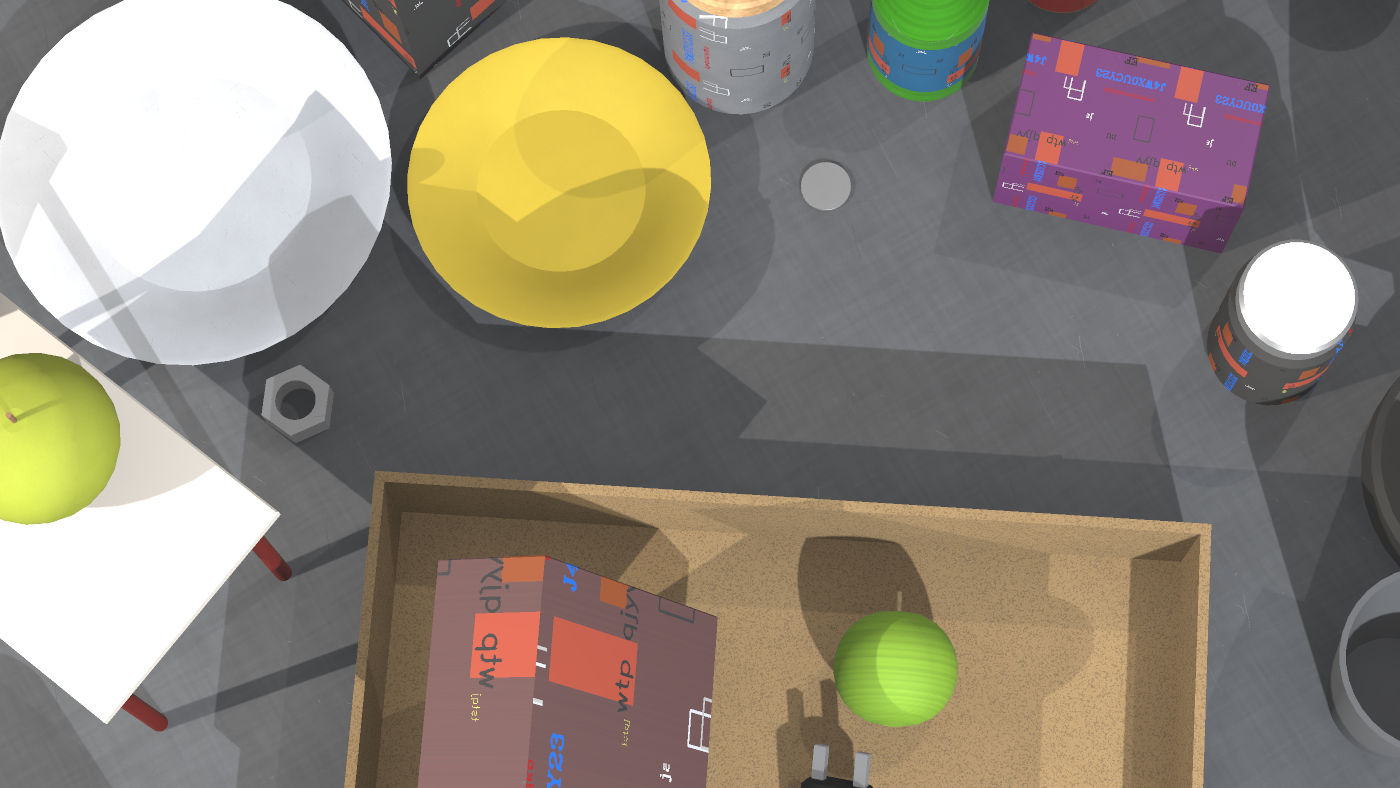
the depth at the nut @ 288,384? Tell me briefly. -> Somewhere near 156 cm.
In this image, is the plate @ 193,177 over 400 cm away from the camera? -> no
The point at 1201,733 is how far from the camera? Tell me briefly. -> I'd estimate 144 cm.
